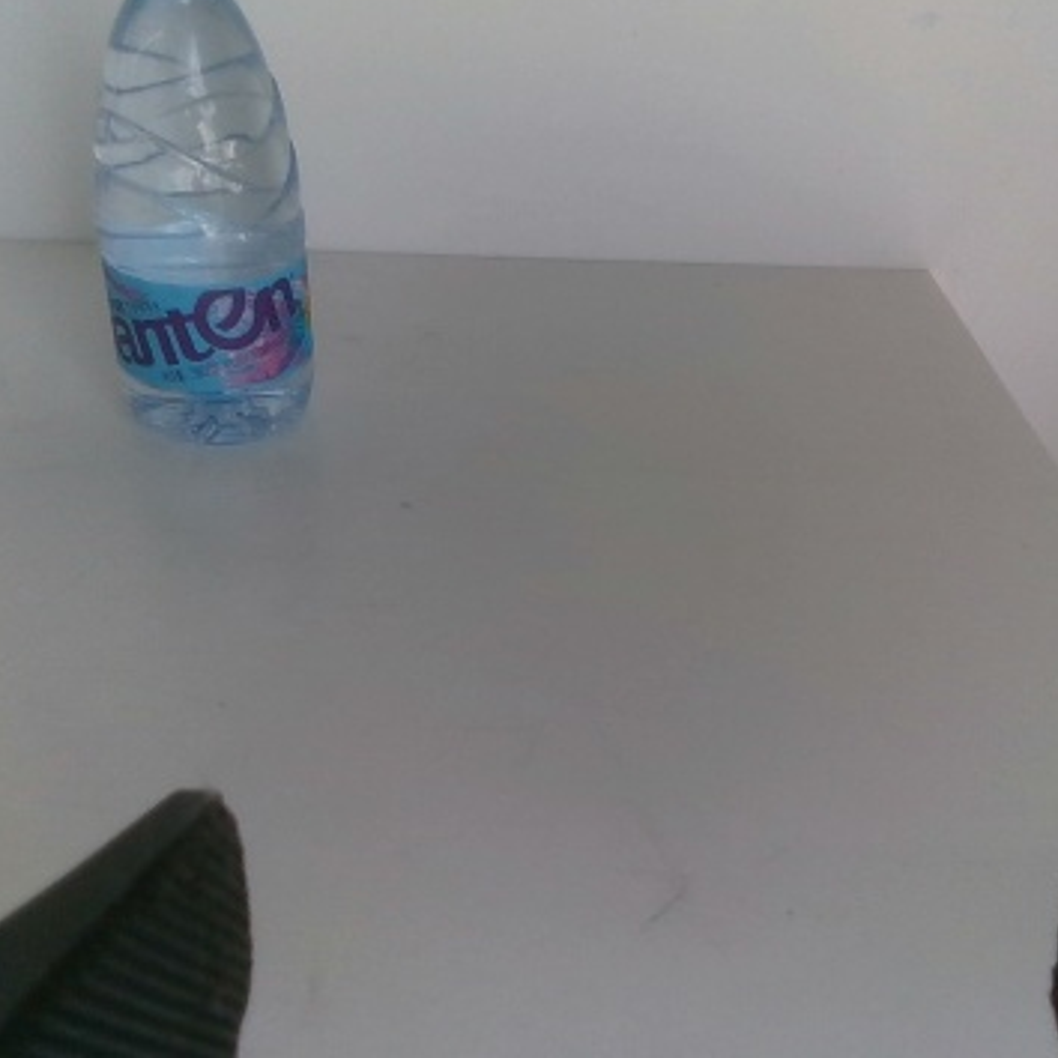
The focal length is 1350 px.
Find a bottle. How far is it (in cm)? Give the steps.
Location: (195, 165)
Edge pixels: (96, 219), (299, 205)
Size in pixels = √((299 - 96)² + (219 - 205)²) = 203 px
Real size ≈ 6.5 cm
Depth = focal length · real size / size in pixels = 1350 · 6.5 / 203 = 43.2 cm
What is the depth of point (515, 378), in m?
0.541
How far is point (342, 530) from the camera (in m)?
0.435
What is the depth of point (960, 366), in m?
0.576
